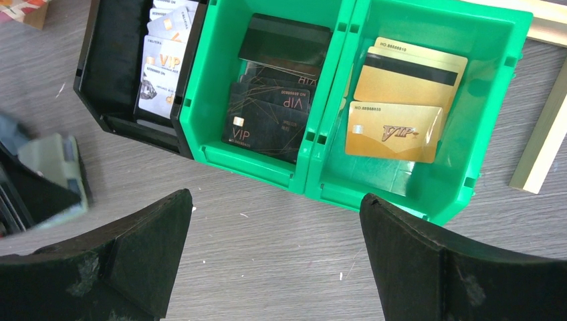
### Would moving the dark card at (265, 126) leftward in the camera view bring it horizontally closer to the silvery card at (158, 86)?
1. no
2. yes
2.

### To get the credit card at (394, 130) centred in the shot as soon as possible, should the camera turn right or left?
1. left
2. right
2.

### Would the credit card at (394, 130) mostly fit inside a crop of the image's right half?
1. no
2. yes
2.

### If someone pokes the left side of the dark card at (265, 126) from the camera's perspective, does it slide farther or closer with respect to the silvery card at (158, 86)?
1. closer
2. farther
2.

